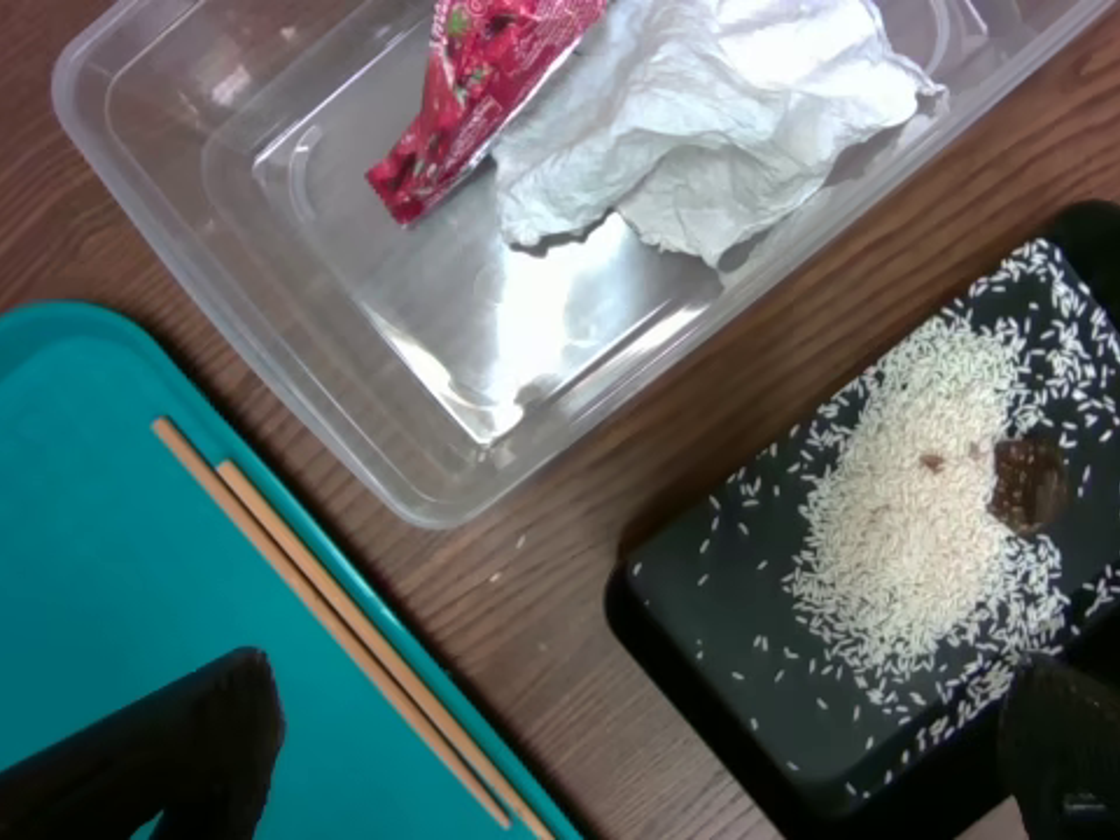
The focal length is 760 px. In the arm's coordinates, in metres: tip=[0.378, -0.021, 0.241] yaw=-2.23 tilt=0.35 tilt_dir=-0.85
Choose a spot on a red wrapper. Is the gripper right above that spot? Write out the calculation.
Red wrapper: pixel (500, 38)
Spot straight below the gripper: (601, 446)
Offset right in the image ≈ -0.040 m
Offset up in the image ≈ 0.161 m
Image right, in the arm's axes = (cos(yaw), sin(yaw)) = (cos(-2.23), sin(-2.23)) = (-0.612, -0.790)
Image up, in the arm's axes = (-sin(yaw), cos(yaw)) = (0.790, -0.612)
Move = offset right * image right + offset up * image up = -0.040 * (-0.612, -0.790) + 0.161 * (0.790, -0.612) = (0.152, -0.067) m
Goal = tip + move = (0.378, -0.021) + (0.152, -0.067) = (0.530, -0.088) m
Length of the move = sqrt(0.152^2 + (-0.067)^2) = 0.166 m
Lined up (within 0.02 m)? 0.166 >= 0.02, so no
